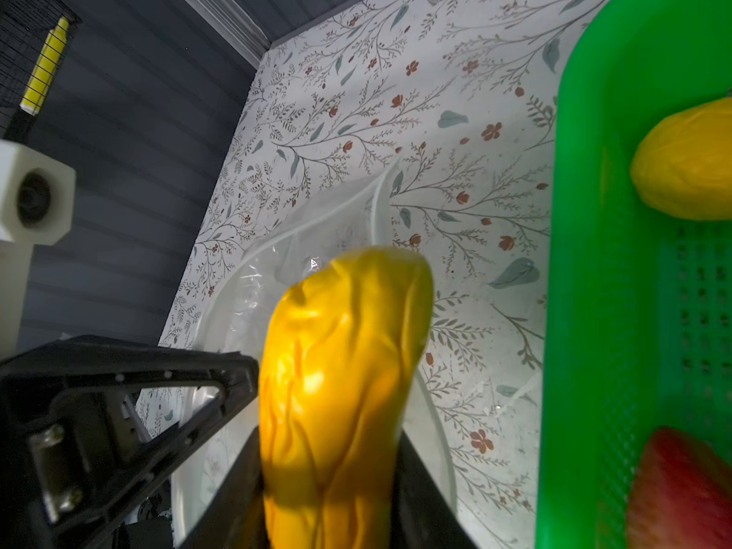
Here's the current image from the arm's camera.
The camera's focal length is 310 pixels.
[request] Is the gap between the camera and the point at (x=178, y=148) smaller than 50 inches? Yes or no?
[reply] yes
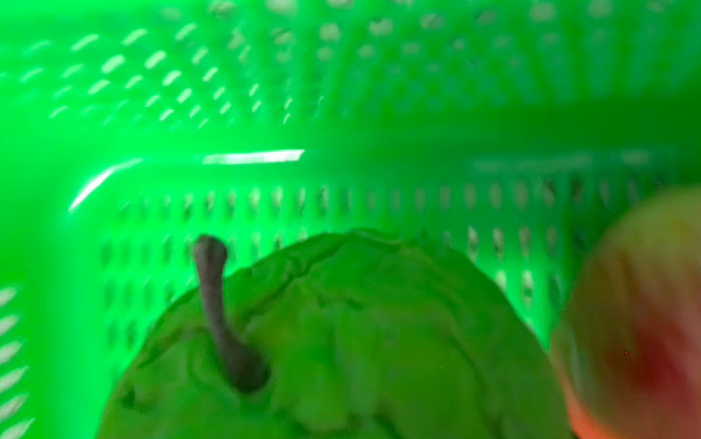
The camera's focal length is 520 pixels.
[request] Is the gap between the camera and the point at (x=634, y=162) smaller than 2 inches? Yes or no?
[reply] no
